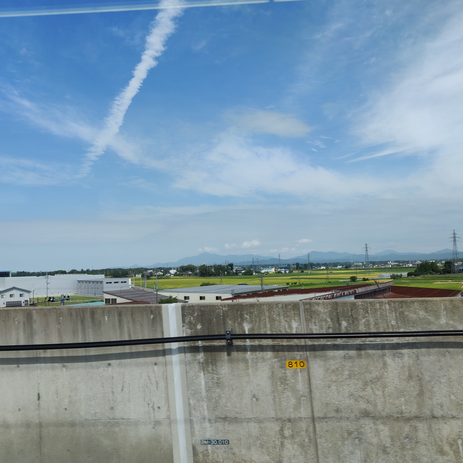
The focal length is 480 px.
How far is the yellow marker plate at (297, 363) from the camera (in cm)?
614.0
